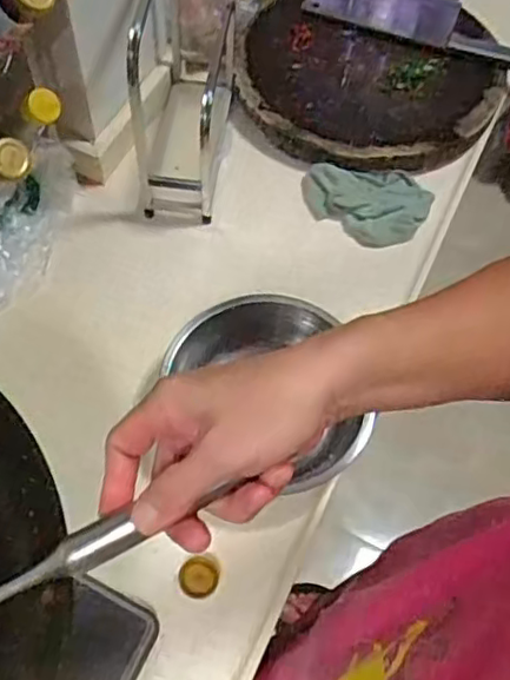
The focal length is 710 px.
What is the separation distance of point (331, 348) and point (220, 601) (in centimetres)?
36.0

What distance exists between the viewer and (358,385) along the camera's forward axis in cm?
38.7

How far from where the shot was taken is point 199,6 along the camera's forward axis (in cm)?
87.7

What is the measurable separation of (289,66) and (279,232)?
10.08 inches

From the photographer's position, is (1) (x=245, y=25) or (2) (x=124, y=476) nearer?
(2) (x=124, y=476)

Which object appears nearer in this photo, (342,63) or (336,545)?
(342,63)

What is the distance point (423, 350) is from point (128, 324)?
464 millimetres

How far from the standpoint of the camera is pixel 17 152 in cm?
60.9

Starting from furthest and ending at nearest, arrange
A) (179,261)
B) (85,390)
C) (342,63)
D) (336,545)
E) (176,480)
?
1. (336,545)
2. (342,63)
3. (179,261)
4. (85,390)
5. (176,480)

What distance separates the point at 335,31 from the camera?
0.953 m

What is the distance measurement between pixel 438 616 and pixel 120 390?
46.0cm

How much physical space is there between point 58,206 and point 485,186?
1.367 metres

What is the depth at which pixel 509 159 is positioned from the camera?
5.914ft

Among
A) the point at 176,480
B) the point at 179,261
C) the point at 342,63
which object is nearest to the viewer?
the point at 176,480

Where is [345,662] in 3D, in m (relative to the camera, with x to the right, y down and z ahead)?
(0.058, 0.207, 0.474)

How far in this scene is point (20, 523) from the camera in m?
0.552

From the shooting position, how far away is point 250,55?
936 millimetres

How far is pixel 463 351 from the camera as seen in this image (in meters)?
0.411

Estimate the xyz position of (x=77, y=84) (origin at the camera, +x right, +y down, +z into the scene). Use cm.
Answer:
(-19.7, -28.3, 77.2)

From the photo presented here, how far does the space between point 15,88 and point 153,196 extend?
20.0cm

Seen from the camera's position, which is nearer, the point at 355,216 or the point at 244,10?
the point at 355,216

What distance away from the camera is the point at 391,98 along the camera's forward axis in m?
0.935

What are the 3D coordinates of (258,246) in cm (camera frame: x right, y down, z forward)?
(0.4, -11.1, 84.6)
